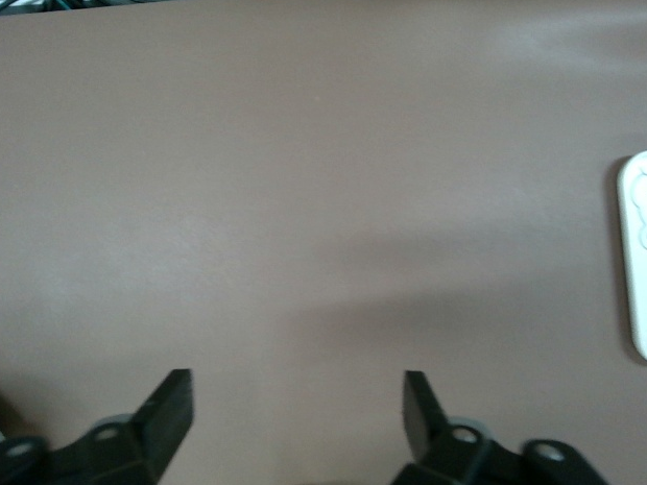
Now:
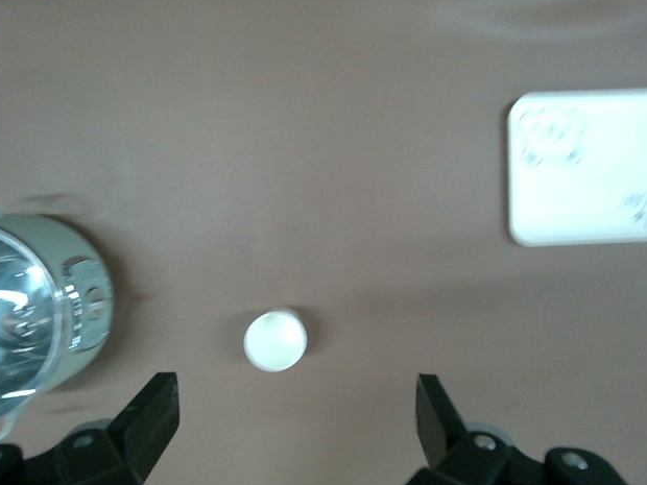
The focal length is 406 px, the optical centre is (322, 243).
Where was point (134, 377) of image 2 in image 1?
out of view
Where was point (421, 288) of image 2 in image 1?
[509, 441]
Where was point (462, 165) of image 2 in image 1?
[556, 254]
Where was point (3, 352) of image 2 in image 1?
out of view
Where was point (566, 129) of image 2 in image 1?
out of view
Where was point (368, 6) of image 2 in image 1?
[408, 35]
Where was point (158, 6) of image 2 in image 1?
[100, 43]
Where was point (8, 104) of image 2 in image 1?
out of view
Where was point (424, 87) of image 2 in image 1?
[494, 145]
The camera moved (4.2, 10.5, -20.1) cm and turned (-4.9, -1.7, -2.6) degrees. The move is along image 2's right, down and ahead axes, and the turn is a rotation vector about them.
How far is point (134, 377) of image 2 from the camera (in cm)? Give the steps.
In image 1: out of view, so can't triangulate
Depth by eye ≈ 60.6 cm
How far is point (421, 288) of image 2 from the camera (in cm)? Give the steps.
In image 1: (509, 441)
Lens distortion: small
Corrected for the turn = (509, 441) rotated by (4.9, 1.7, 2.6) degrees = (508, 410)
Parallax in y = 410 - 288 = 122 px
Pixels from centre = 410 - 243 = 167 px
Depth = (focal length · move down - pixels from centre · move ahead) / parallax = (406 · 10.5 - 167 · (-20.1)) / 122 = (4263 - (-3356.7)) / 122 = 7619.7 / 122 = 62.5 cm
